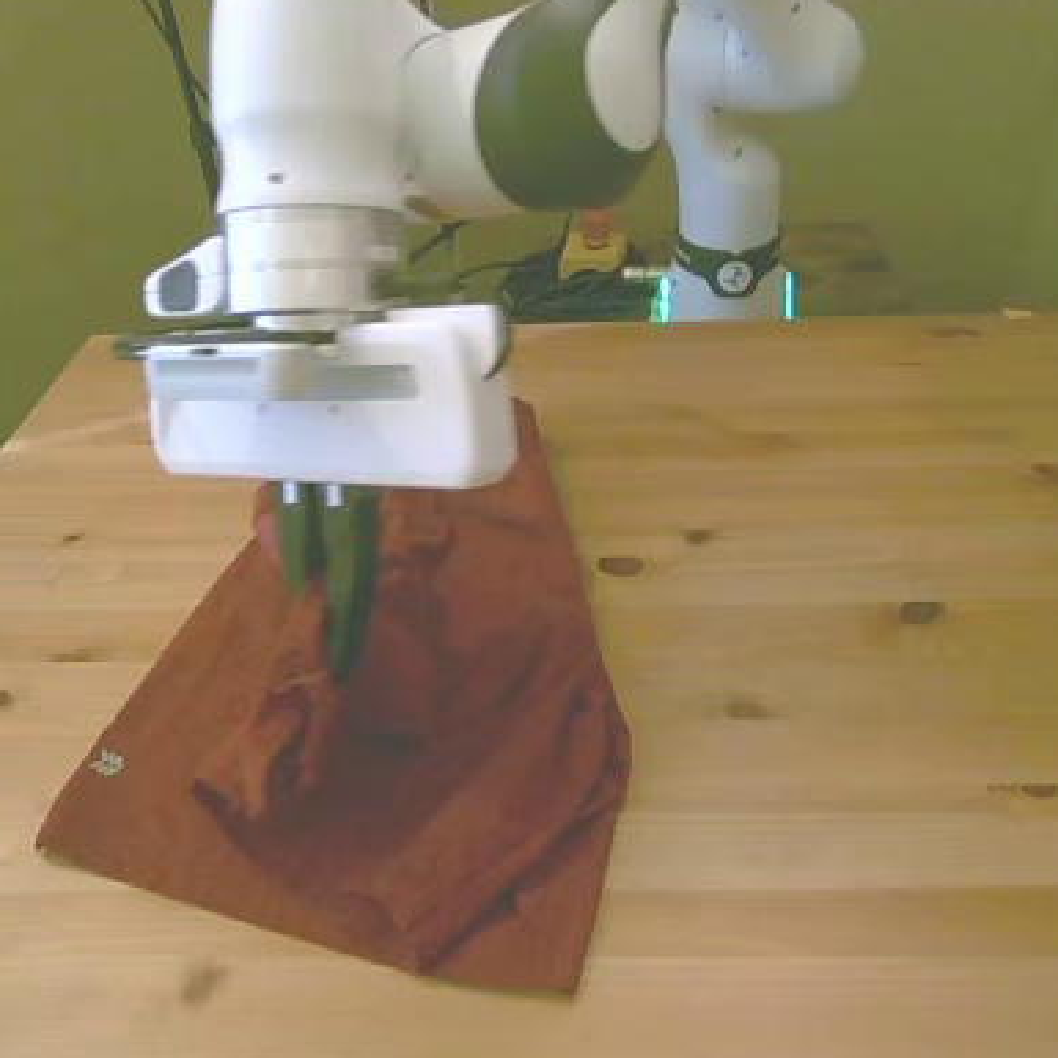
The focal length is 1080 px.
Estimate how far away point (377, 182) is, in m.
0.495
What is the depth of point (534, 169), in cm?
49.1
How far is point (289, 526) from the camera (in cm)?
52.6
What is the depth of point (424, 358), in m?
0.471
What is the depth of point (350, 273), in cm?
48.4
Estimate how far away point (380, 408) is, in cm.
48.5
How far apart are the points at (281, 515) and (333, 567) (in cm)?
3.9
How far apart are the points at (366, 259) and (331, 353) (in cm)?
4.6
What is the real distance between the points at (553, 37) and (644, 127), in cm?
6.0
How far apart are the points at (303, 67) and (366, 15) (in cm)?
4.1
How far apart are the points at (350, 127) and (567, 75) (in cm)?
10.0
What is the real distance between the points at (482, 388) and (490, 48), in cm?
16.0
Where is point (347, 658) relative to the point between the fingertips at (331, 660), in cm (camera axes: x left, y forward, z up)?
-0.9, -0.5, 0.3
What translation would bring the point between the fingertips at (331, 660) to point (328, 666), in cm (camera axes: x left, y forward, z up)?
-0.2, -1.3, 0.0
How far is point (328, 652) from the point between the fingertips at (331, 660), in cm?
1.6
